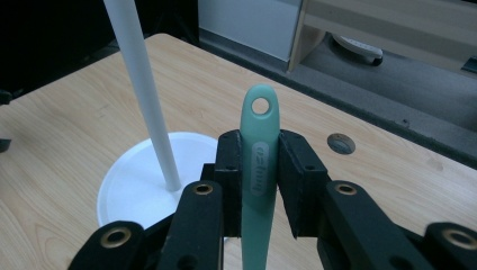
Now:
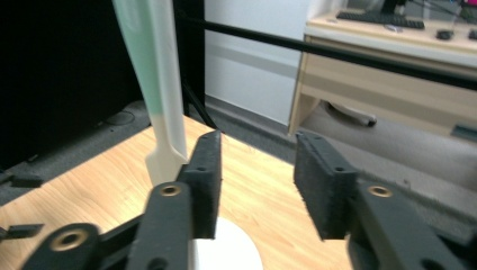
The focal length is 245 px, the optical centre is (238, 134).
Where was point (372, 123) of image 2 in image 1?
[378, 61]
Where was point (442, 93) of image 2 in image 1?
[463, 20]
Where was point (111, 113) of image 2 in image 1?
[98, 46]
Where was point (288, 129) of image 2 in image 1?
[288, 66]
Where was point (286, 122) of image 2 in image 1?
[286, 58]
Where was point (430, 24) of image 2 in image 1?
out of view
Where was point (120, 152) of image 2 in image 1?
[96, 71]
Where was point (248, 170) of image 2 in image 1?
[237, 90]
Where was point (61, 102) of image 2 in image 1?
[38, 31]
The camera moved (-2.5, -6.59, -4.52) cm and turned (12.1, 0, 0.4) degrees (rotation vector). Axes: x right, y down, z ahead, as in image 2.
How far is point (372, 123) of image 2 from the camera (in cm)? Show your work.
Same point in image 1: (378, 61)
Lens distortion: small
With the camera's turn undone = (378, 61) rotated by (-12.1, 0, -0.4) degrees = (372, 114)
Shift in y = 114 - 123 = -9 px, too small to triangulate
Depth by eye ≈ 183.6 cm
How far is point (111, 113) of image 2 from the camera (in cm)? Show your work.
Same point in image 1: (98, 46)
Lens distortion: small
With the camera's turn undone = (98, 46) rotated by (-12.1, 0, -0.4) degrees = (105, 102)
Shift in y = 102 - 113 = -11 px
Pixels from centre = 102 - 134 = -32 px
Depth = (focal length · move down - pixels from centre · move ahead) / shift = (245 · (-6.59) - (-32) · (-4.52)) / (-11) = (-1614.55 - 144.64) / (-11) = -1759.19 / (-11) = 159.9 cm
